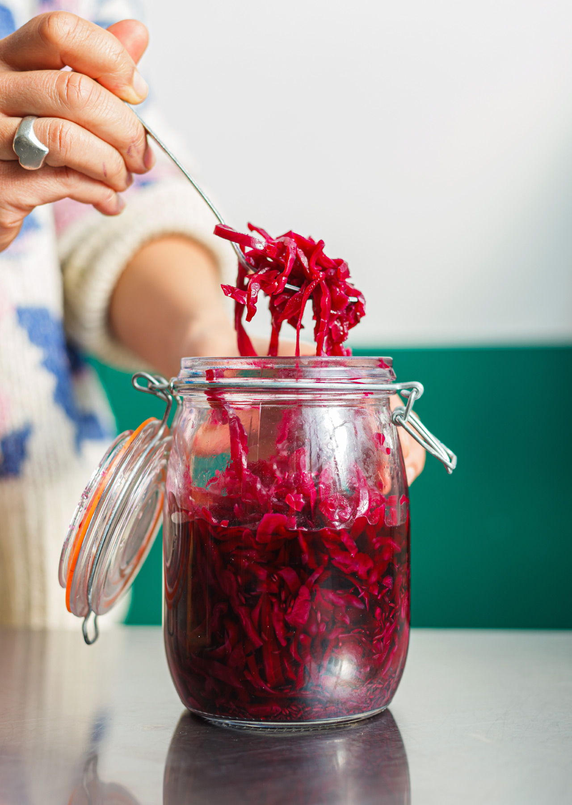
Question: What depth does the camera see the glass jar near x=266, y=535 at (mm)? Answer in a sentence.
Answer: The distance between the lens and the glass jar near x=266, y=535 is 494 mm.

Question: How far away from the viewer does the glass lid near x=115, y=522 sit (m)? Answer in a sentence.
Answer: The camera sees the glass lid near x=115, y=522 at a depth of 0.539 m.

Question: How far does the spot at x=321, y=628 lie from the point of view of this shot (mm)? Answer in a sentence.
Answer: The spot at x=321, y=628 has a depth from the camera of 498 mm.

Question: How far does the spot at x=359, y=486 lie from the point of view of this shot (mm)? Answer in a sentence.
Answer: The spot at x=359, y=486 has a depth from the camera of 511 mm.

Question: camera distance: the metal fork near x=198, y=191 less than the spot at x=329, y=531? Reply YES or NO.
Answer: NO

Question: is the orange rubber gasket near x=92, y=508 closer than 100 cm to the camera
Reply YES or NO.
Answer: YES

